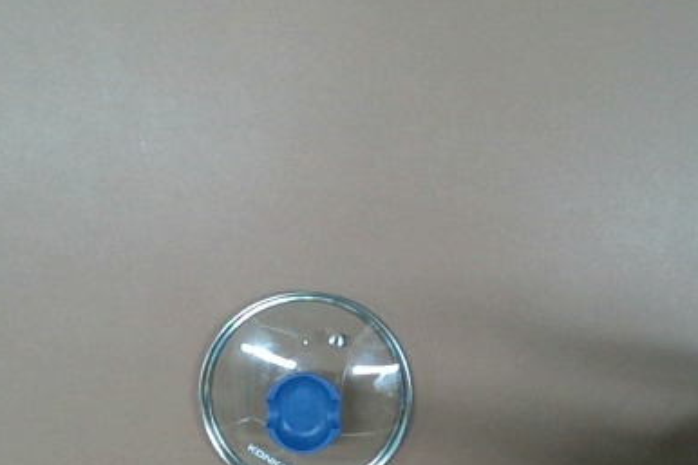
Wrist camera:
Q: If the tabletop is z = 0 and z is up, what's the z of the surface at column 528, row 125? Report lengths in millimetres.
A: about 0 mm
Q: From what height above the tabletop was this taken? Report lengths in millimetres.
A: about 562 mm
